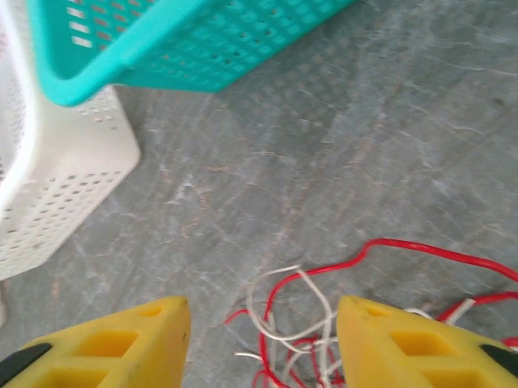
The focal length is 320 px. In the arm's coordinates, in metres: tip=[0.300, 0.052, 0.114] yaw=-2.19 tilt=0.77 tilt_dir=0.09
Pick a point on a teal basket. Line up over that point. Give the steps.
Teal basket: at (180, 44)
Where the gripper would land: (358, 268)
Error right in the picture ≈ -0.059 m
Error up in the picture ≈ 0.112 m
Picture right, in the arm's axes = (cos(yaw), sin(yaw)) = (cos(-2.19), sin(-2.19)) = (-0.580, -0.814)
Picture up, in the arm's axes = (-sin(yaw), cos(yaw)) = (0.814, -0.580)
Move = error right × picture right + error up × picture up = -0.059 × (-0.580, -0.814) + 0.112 × (0.814, -0.580) = (0.125, -0.017) m
Goal = tip + move = (0.300, 0.052) + (0.125, -0.017) = (0.425, 0.035) m
Distance to move = √(0.125² + (-0.017)²) = 0.126 m
Lined up to begin with (within 0.02 m)? 0.126 ≥ 0.02, so no
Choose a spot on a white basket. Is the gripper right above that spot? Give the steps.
White basket: at (65, 157)
Where the gripper would land: (358, 268)
Error right in the picture ≈ -0.158 m
Error up in the picture ≈ 0.068 m
Picture right, in the arm's axes = (cos(yaw), sin(yaw)) = (cos(-2.19), sin(-2.19)) = (-0.580, -0.814)
Picture up, in the arm's axes = (-sin(yaw), cos(yaw)) = (0.814, -0.580)
Move = error right × picture right + error up × picture up = -0.158 × (-0.580, -0.814) + 0.068 × (0.814, -0.580) = (0.147, 0.089) m
Goal = tip + move = (0.300, 0.052) + (0.147, 0.089) = (0.447, 0.141) m
Distance to move = √(0.147² + 0.089²) = 0.172 m
Lined up (within 0.02 m)? 0.172 ≥ 0.02, so no
